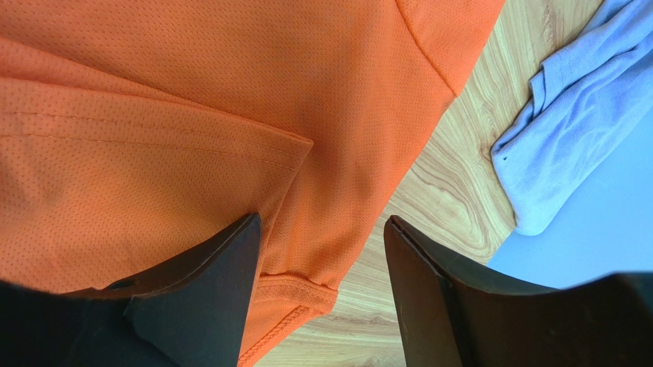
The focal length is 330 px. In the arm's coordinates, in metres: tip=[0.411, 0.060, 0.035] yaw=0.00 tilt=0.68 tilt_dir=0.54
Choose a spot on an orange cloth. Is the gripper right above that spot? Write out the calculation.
Orange cloth: at (200, 112)
Spot straight below the gripper: (303, 204)
Offset right in the picture: about -0.038 m
Offset up in the picture: about 0.053 m
Picture right, in the arm's axes = (cos(yaw), sin(yaw)) = (cos(0.00), sin(0.00)) = (1.000, 0.000)
Picture up, in the arm's axes = (-sin(yaw), cos(yaw)) = (0.000, 1.000)
Move = offset right * picture right + offset up * picture up = -0.038 * (1.000, 0.000) + 0.053 * (0.000, 1.000) = (-0.038, 0.053) m
Goal = tip + move = (0.411, 0.060) + (-0.038, 0.053) = (0.373, 0.113) m
Length of the move = sqrt((-0.038)^2 + 0.053^2) = 0.065 m
Lined up (within 0.02 m)? 0.065 >= 0.02, so no
